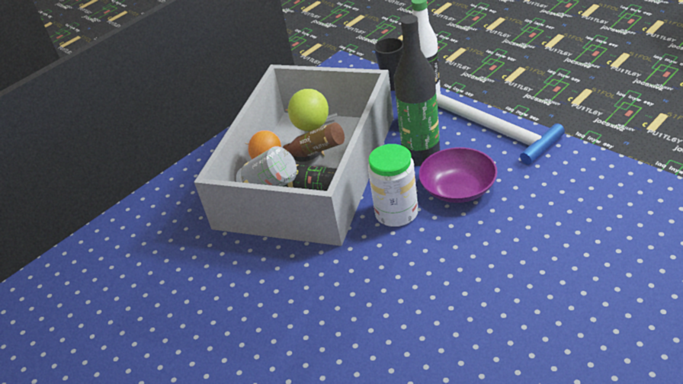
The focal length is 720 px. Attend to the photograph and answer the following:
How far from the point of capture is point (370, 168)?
48.74 inches

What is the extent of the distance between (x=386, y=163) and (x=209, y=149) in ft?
1.611

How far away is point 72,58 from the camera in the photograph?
59.06 inches

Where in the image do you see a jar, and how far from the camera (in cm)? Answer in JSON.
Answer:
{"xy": [392, 185], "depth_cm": 122.8}

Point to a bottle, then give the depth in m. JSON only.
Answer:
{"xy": [316, 141], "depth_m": 1.372}

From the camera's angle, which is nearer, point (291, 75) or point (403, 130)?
point (403, 130)

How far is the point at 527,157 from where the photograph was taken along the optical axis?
4.467 ft

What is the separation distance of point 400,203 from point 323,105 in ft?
0.861

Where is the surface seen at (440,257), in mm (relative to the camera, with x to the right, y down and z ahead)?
(170, 111, 1232)

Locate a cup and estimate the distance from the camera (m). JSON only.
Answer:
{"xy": [389, 56], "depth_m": 1.547}

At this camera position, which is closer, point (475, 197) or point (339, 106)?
point (475, 197)

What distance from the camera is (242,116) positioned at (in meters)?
1.418

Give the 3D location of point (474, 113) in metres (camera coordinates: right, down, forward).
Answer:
(0.272, -0.160, 1.476)

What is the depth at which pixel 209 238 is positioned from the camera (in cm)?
135.0

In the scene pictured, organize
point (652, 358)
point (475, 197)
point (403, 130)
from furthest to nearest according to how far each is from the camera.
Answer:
point (403, 130), point (475, 197), point (652, 358)

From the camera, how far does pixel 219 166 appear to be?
52.99 inches

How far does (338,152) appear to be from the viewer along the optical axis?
4.855 ft

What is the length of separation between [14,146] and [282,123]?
1.820 ft

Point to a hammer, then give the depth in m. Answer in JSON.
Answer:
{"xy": [506, 129], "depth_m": 1.429}

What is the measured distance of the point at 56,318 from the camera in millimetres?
1255

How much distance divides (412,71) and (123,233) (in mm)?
631
